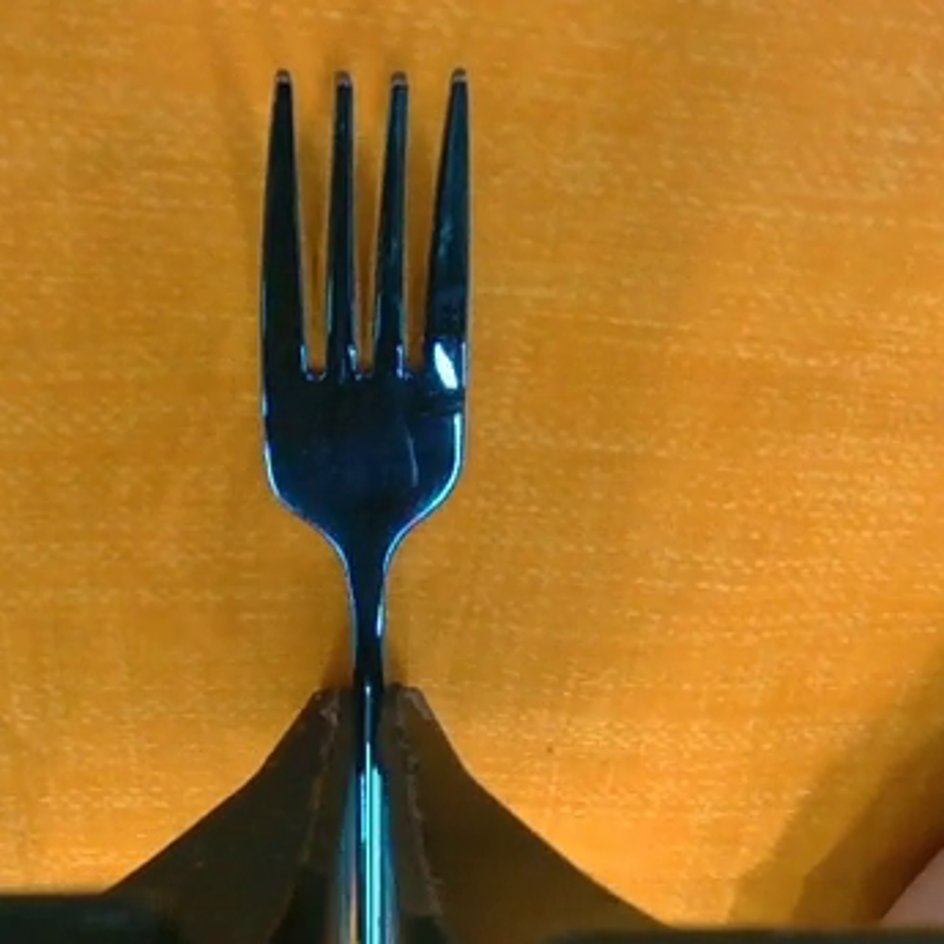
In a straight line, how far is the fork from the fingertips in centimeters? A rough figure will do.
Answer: 4 cm.
